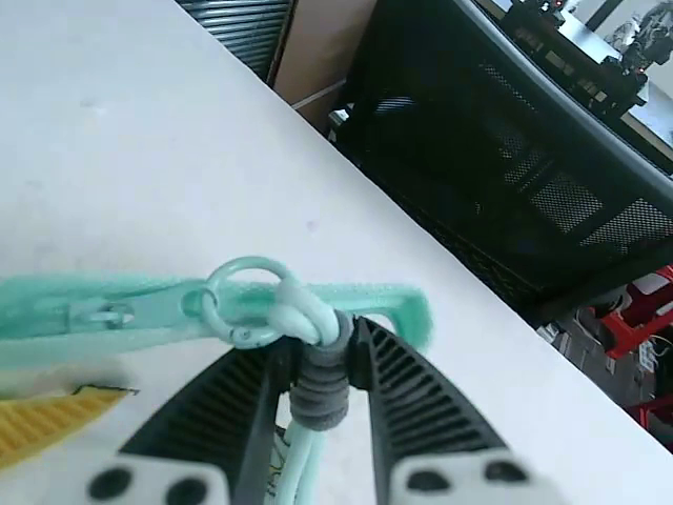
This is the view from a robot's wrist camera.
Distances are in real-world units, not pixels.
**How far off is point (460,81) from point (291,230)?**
28.6 centimetres.

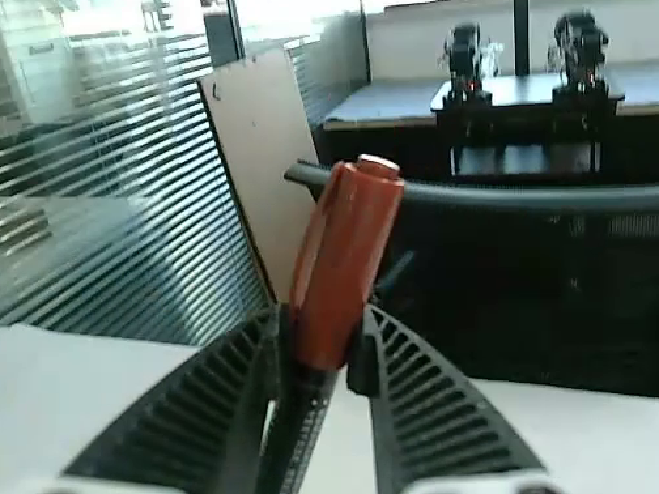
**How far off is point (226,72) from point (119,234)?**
34.4 centimetres.

